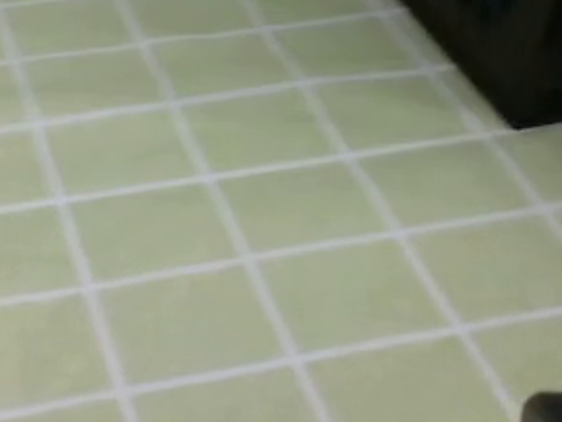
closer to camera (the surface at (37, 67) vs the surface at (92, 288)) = surface at (92, 288)
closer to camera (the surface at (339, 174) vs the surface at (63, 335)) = surface at (63, 335)
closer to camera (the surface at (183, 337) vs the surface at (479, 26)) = surface at (183, 337)
